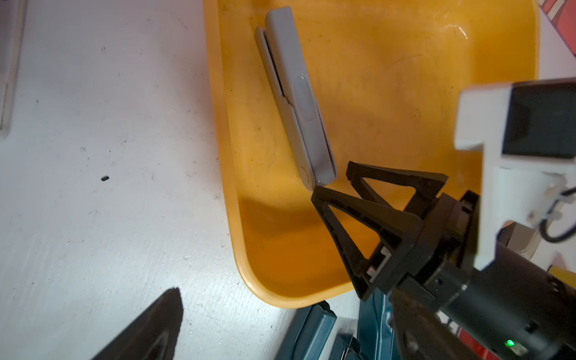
farther from camera: pixel (525, 17) or pixel (39, 326)? Answer: pixel (525, 17)
farther from camera: pixel (479, 2) or pixel (417, 234)? Answer: pixel (479, 2)
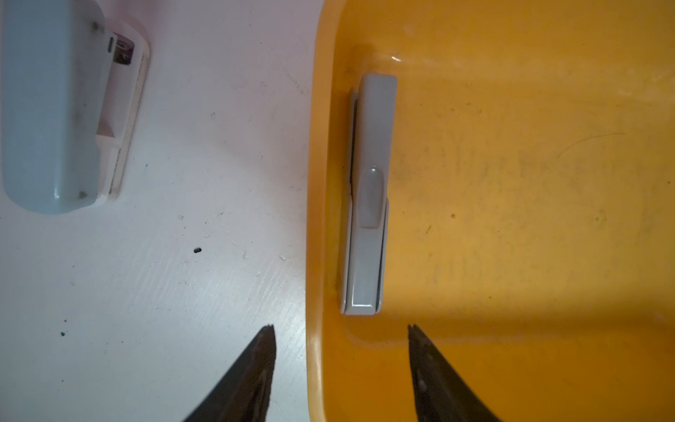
farther from camera: pixel (518, 275) or pixel (216, 245)? Answer: pixel (518, 275)
farther from camera: pixel (527, 209) or pixel (112, 331)? Answer: pixel (527, 209)
